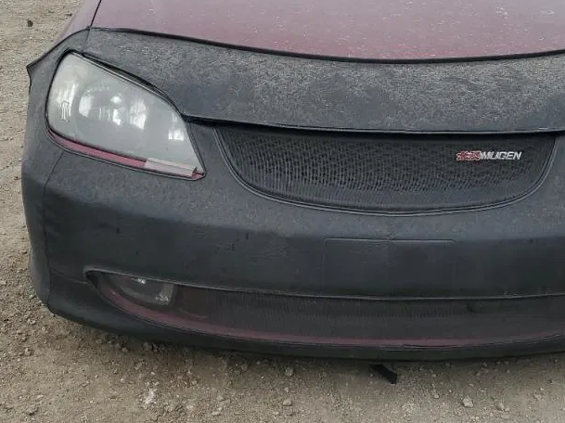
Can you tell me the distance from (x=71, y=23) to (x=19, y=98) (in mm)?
2677

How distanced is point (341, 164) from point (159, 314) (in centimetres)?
60

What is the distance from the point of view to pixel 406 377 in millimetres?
2538

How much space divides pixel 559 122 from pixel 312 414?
0.97 metres

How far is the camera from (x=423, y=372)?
2552 millimetres

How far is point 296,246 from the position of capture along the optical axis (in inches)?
83.4

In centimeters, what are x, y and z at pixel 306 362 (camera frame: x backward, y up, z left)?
(-259, -42, -7)

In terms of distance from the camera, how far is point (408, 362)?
2444mm

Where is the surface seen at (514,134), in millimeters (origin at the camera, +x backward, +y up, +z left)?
(-2184, 186, -567)

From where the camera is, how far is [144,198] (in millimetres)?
2183

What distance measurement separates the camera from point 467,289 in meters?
2.15

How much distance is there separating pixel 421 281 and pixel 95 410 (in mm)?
912

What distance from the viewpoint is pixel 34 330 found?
2.77 meters

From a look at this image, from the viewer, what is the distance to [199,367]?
2.57m

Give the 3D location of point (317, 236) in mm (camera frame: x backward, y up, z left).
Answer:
(-2113, -56, -82)

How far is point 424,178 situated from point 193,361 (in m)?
0.88

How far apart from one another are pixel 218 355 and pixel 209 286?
0.47 m

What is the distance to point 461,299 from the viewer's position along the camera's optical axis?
2.17 meters
